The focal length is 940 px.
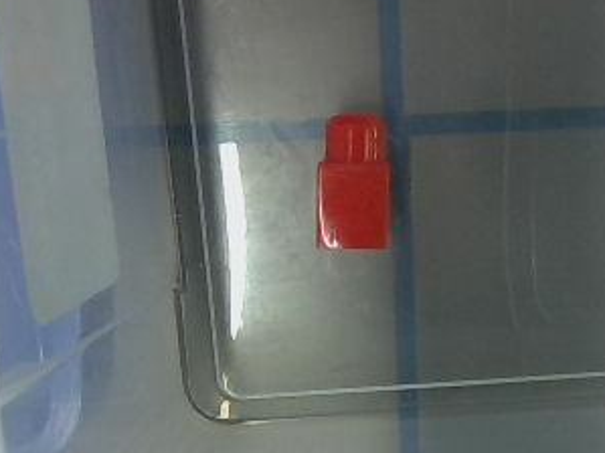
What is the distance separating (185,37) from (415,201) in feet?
0.424

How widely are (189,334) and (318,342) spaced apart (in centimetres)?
6.2

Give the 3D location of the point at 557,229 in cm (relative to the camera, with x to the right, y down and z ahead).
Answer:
(12.0, 0.1, 43.6)

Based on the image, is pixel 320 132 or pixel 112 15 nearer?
pixel 112 15

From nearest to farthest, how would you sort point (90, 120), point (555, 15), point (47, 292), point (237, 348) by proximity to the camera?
point (47, 292)
point (90, 120)
point (555, 15)
point (237, 348)

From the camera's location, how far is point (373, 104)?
43.3 centimetres

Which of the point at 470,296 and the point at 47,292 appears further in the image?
the point at 470,296

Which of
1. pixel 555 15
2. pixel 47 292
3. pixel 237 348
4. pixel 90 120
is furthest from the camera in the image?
pixel 237 348

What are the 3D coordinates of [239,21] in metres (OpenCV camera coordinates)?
(-0.028, -0.093, 0.432)

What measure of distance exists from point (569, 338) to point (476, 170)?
0.308ft

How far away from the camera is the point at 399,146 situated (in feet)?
1.429

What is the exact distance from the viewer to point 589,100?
42.5 centimetres

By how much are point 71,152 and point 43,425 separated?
3.81 inches

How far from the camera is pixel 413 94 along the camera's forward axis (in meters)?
0.431

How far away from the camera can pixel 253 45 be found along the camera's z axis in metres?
0.433

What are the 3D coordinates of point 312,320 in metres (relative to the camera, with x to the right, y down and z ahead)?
(0.005, 0.045, 0.452)

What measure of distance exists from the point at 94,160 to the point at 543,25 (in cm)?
20.7

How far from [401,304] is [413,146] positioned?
0.248 ft

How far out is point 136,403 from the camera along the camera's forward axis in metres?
0.406

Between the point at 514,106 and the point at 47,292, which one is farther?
the point at 514,106

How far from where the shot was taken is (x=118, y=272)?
1.264 feet

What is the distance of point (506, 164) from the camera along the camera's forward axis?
433 mm

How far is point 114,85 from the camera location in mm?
389
